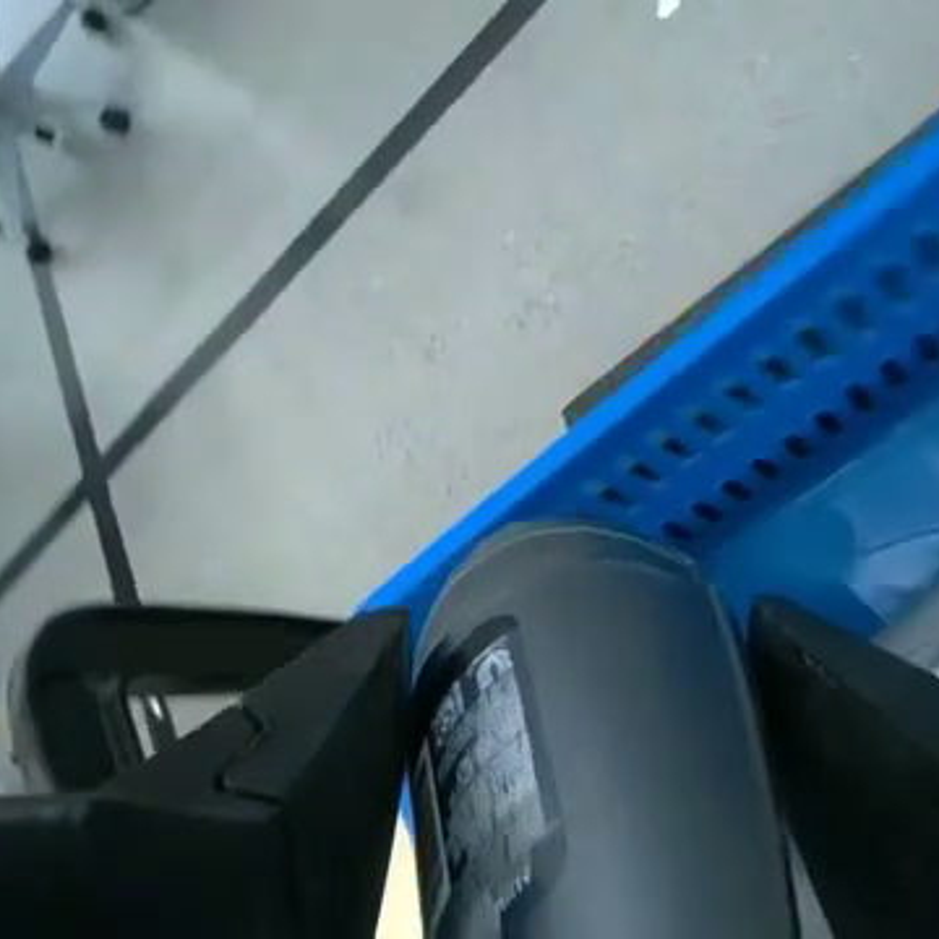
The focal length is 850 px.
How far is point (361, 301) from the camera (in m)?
1.443
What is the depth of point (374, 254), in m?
1.445
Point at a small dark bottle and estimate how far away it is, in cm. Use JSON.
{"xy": [572, 705], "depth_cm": 8.5}
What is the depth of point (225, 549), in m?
1.528
